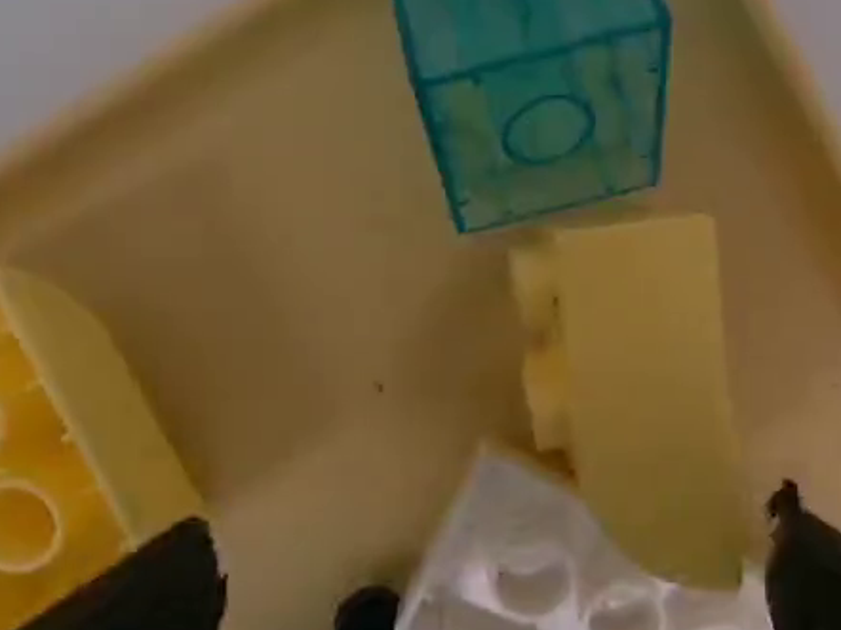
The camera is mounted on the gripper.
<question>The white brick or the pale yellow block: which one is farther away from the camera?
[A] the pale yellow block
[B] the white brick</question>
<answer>B</answer>
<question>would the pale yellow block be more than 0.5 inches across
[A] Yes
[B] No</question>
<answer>A</answer>
